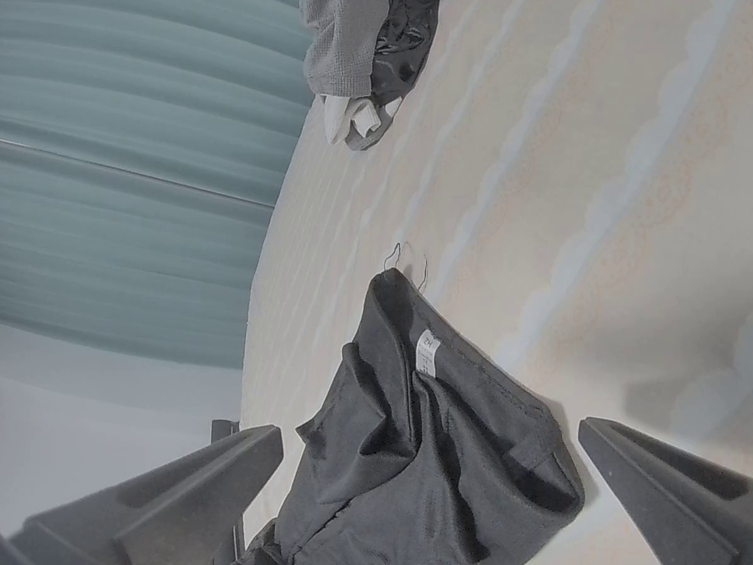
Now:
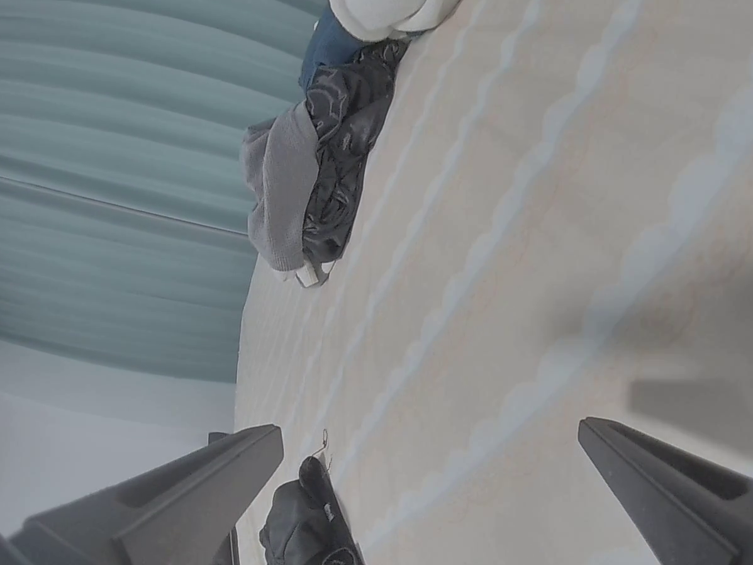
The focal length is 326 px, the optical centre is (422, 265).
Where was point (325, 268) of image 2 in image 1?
[390, 109]
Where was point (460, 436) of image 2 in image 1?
[670, 49]
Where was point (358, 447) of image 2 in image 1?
[472, 224]
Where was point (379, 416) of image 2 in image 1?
[513, 151]
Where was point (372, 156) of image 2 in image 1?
out of view
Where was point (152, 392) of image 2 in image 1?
[157, 378]
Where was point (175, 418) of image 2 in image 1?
[181, 405]
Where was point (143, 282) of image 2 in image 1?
[151, 256]
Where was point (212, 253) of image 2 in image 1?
[225, 225]
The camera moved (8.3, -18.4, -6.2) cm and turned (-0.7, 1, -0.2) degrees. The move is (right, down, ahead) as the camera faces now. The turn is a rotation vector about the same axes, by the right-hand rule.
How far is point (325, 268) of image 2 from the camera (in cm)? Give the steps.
Match in image 1: (390, 109)
Lens distortion: too large to triangulate
Estimated depth ≈ 40.6 cm
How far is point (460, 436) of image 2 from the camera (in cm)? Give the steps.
Match in image 1: (670, 49)
Lens distortion: too large to triangulate
Estimated depth ≈ 16.4 cm
